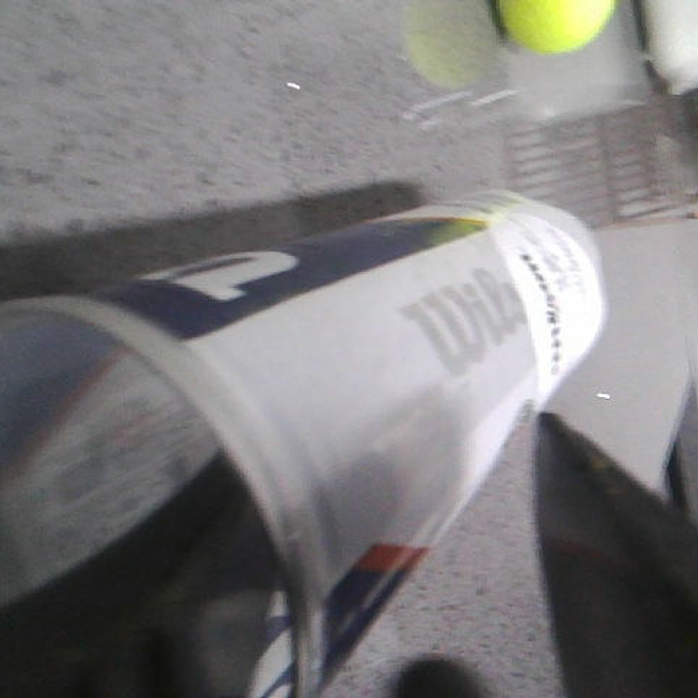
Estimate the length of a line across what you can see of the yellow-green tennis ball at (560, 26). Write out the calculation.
Physical span ≈ 5.5 cm
Endpoints: (506, 26), (602, 26)
Span in the image = 602 - 506 = 96 px
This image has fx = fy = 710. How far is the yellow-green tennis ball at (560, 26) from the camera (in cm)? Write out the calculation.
Distance = focal length × physical span / span in the image = 710 × 5.5 / 96 = 40.7 cm
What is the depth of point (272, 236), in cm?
20.9
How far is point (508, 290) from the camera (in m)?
0.169
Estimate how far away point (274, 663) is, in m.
0.102
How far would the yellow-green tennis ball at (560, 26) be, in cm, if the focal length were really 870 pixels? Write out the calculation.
Distance = focal length × physical span / span in the image = 870 × 5.5 / 96 = 49.8 cm
